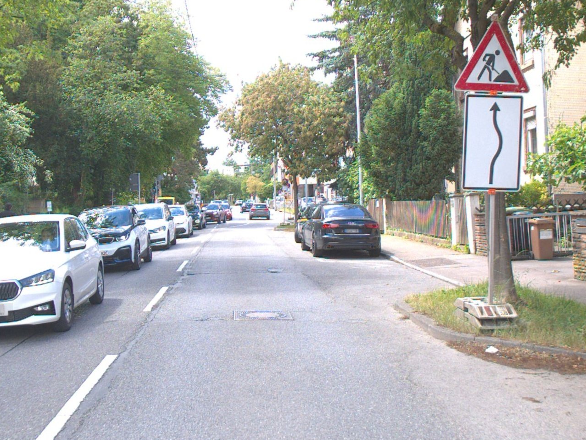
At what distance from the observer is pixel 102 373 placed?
676 cm

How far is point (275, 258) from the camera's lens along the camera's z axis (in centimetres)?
2071

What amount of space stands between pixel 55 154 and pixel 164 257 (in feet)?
56.1

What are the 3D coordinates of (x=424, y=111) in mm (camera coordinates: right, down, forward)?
(5005, -3953, 28519)

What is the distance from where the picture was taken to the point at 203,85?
5249cm

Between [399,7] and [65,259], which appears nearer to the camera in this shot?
[399,7]

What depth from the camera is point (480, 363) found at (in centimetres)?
725

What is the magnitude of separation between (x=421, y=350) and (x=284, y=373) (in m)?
1.77

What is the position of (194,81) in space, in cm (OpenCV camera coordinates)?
(-708, -944, 5261)

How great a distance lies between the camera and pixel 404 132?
96.0 feet

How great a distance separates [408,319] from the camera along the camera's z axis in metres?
9.58

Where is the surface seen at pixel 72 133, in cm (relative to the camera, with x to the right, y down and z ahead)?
(-1390, -516, 4591)

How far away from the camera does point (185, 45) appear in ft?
166

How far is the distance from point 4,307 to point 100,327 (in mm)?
1332

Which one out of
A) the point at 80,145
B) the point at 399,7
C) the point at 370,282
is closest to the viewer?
the point at 399,7

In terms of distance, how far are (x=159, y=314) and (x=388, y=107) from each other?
68.0ft

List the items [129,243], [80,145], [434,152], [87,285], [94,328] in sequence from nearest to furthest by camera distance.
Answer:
1. [94,328]
2. [87,285]
3. [129,243]
4. [434,152]
5. [80,145]

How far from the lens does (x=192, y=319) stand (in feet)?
32.3

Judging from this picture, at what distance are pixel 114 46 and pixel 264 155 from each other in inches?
416

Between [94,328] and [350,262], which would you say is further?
[350,262]

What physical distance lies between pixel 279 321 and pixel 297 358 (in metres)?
2.17

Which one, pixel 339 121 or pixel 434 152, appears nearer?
pixel 434 152

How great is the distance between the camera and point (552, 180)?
71.4 feet
